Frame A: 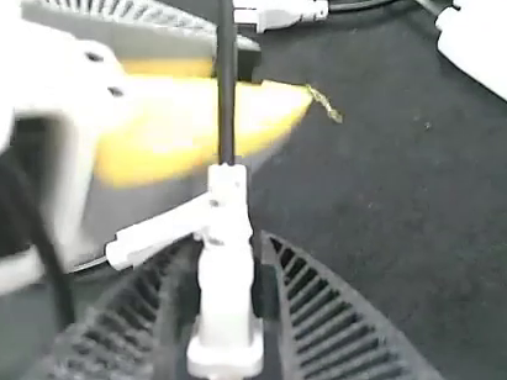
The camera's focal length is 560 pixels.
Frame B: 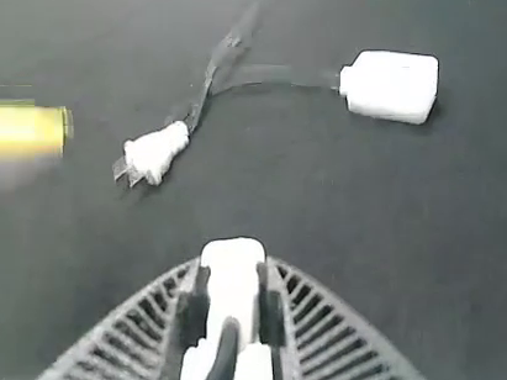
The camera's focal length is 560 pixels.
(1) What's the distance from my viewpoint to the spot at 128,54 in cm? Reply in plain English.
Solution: That's 38.8 centimetres.
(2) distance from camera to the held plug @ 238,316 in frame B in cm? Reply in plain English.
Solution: It's roughly 11.3 centimetres from the lens.
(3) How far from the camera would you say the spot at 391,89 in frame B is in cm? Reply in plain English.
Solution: That's 31.0 centimetres.
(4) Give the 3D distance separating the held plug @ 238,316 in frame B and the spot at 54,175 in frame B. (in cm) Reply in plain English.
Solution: Roughly 23.5 centimetres.
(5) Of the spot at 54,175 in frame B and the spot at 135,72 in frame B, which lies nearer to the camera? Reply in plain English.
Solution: Closer: the spot at 54,175 in frame B
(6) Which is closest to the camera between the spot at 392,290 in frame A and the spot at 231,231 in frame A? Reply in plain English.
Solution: The spot at 231,231 in frame A sits closer.
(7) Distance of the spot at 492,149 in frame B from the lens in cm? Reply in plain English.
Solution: That's 28.2 centimetres.
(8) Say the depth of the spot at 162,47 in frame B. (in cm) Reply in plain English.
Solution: The spot at 162,47 in frame B sits about 38.7 centimetres away.
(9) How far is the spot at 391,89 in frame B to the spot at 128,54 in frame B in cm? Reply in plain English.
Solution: About 18.5 centimetres apart.
